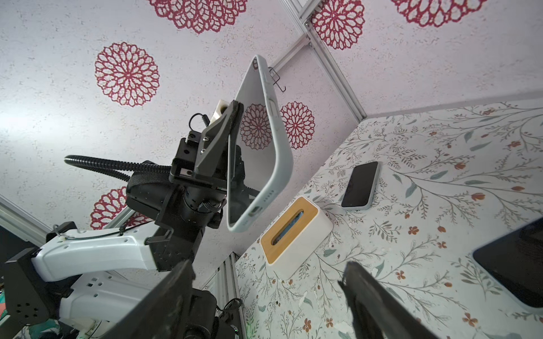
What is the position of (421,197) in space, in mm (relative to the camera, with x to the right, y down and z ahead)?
(299, 58, 370)

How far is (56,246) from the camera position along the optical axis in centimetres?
29.3

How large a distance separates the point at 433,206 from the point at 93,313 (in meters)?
0.622

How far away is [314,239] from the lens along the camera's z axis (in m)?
0.458

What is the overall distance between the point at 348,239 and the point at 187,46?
697 millimetres

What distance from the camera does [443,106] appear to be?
1.639ft

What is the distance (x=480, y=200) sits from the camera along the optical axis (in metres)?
0.301

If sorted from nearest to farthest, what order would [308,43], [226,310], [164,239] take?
[164,239], [226,310], [308,43]

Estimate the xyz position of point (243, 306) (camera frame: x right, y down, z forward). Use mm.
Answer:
(-67, 345, 500)

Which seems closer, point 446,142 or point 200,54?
point 446,142

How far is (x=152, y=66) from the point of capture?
58.8cm

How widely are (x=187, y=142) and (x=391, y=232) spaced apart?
39.0 centimetres

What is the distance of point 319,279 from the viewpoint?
0.402 metres

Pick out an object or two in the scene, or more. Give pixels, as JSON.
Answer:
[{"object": "pale grey phone case", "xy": [264, 140]}]

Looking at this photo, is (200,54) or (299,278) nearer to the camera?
(299,278)

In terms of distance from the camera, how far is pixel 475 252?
0.837ft

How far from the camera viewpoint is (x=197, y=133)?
0.246 m

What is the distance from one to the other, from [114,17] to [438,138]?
0.916 meters
